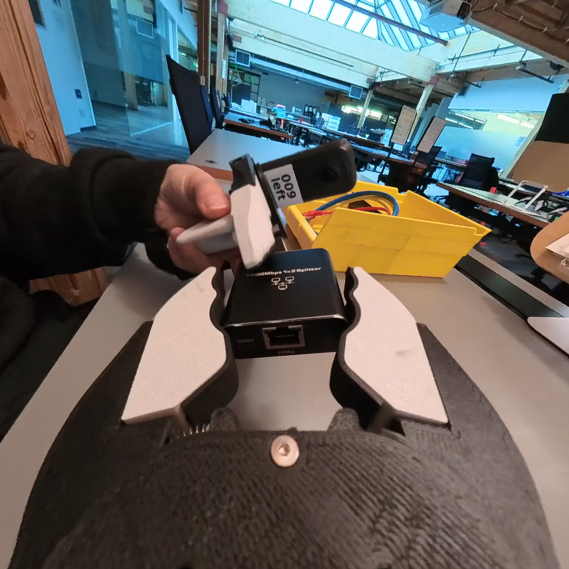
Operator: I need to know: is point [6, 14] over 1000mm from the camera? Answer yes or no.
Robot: no
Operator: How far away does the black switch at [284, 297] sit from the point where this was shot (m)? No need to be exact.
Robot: 0.10
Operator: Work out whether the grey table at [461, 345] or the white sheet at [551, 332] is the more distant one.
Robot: white sheet
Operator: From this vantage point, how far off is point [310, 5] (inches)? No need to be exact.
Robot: 196
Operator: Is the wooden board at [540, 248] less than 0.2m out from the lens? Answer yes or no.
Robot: no
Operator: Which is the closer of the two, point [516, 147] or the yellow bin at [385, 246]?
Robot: yellow bin at [385, 246]
